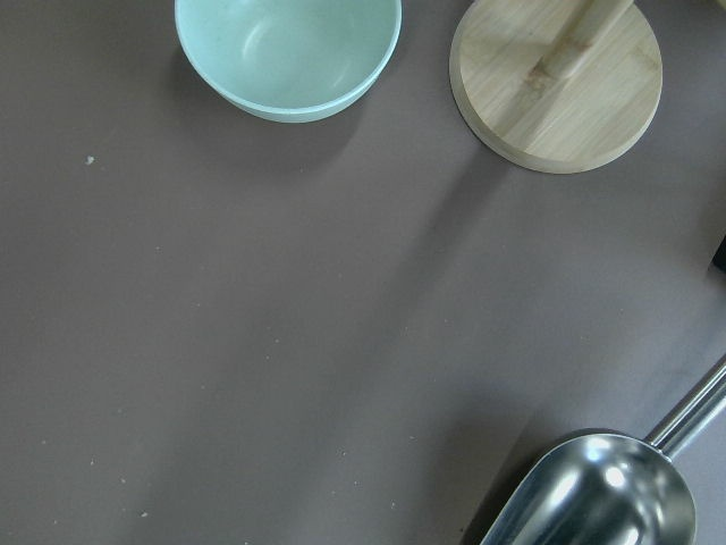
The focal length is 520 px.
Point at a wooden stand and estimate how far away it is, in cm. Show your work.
Position in the image: (558, 78)
Edges: (452, 86), (660, 86)
Size in the image = 660 - 452 = 208 px
True size ≈ 14.5 cm
Distance = focal length * true size / size in the image = 520 * 14.5 / 208 = 36.2 cm
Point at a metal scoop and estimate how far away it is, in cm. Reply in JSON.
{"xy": [604, 488], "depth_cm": 31.5}
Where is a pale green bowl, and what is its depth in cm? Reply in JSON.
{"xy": [293, 61], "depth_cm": 36.0}
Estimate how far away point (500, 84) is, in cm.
35.9
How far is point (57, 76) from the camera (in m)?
0.358
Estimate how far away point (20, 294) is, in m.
0.335
